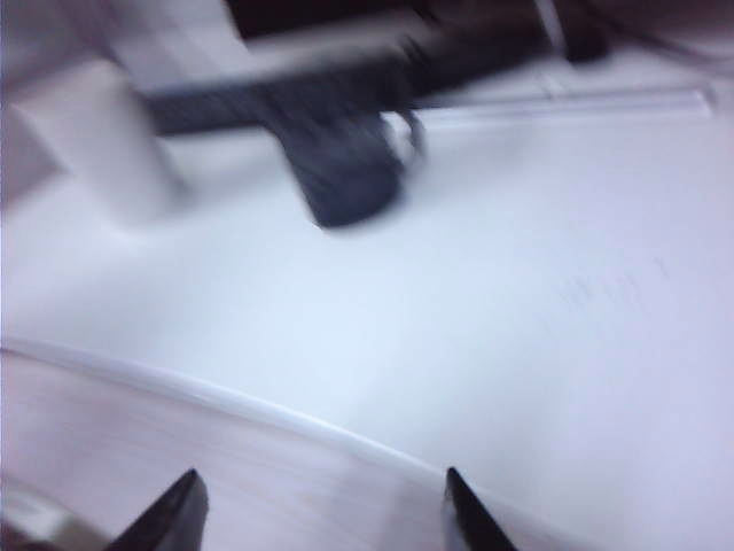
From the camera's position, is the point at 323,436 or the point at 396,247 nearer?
the point at 323,436

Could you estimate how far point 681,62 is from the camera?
40.8 centimetres

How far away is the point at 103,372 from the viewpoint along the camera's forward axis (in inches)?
12.68

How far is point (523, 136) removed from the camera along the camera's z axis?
395mm

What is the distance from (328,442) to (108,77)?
0.365 metres

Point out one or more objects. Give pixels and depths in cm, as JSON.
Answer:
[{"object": "white cup", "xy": [109, 144], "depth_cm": 41.5}, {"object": "black cup", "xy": [344, 162], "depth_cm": 34.0}]

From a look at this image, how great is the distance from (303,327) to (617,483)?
0.574 feet

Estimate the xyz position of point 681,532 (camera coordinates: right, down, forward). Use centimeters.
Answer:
(9.6, 8.0, 16.2)

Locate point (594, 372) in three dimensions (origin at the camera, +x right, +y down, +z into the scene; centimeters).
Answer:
(9.2, 4.1, 21.7)

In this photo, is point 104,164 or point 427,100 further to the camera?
point 427,100

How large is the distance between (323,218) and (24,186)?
1.651ft

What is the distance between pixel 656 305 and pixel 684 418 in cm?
6.0

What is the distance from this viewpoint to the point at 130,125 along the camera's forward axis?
16.57 inches

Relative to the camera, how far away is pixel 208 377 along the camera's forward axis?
0.288 metres

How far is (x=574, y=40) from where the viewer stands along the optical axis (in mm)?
473

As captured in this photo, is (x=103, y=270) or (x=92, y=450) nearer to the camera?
(x=92, y=450)

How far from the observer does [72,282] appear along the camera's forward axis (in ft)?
1.404

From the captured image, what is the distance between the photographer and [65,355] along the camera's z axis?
0.349m
